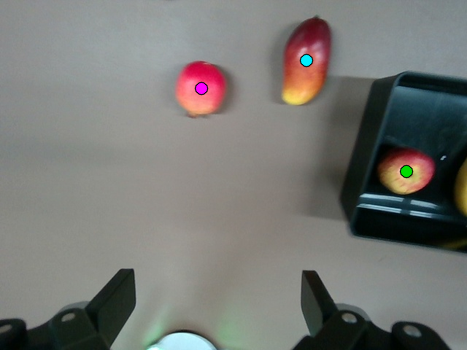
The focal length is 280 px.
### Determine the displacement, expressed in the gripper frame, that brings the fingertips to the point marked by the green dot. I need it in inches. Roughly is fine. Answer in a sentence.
The hand-frame displacement from the fingertips to the point marked by the green dot is 11 in right, 2 in up and 11 in forward.

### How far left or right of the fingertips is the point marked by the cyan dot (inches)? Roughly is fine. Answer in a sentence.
Centering the tool tip on the point marked by the cyan dot calls for a sideways translation of 4 in right.

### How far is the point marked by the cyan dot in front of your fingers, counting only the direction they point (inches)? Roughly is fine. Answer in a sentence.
Looking down the gripper's axis, the fingertips are behind the point marked by the cyan dot by 10 in.

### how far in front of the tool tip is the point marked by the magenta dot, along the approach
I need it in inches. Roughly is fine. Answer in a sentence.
In the gripper's forward direction, the gap from the tips to the point marked by the magenta dot measures 10 in.

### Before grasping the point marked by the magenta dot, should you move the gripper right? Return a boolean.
false

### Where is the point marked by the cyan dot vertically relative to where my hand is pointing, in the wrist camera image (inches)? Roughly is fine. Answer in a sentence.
The gripper's vertical error to the point marked by the cyan dot, expressed in its own frame, is 8 in up.

